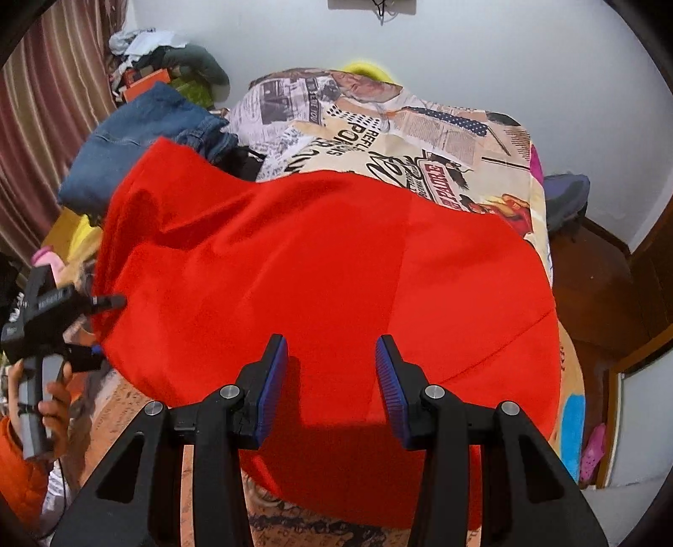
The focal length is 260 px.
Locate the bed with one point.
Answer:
[442, 122]

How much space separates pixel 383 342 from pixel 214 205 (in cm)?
24.4

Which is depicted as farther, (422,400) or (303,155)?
(303,155)

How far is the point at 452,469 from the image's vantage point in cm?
4.5

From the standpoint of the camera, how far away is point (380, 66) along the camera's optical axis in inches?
38.67

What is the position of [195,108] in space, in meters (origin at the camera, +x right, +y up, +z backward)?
(-0.242, 0.289, -0.337)

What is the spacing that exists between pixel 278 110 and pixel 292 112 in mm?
32

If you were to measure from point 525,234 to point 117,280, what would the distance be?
0.614 meters

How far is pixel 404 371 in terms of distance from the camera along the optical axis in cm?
9.0

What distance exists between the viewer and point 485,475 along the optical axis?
2.04 inches

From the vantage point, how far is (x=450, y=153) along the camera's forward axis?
1.515ft

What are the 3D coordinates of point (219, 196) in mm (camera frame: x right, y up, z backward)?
(-134, 90, -271)

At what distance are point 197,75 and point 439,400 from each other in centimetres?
181.0

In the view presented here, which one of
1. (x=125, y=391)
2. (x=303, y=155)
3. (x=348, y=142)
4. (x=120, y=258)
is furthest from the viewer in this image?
(x=348, y=142)

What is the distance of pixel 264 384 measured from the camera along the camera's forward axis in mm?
81

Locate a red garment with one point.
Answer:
[320, 269]

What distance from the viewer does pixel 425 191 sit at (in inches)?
13.89

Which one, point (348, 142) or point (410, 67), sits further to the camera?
point (410, 67)

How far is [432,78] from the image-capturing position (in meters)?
0.947
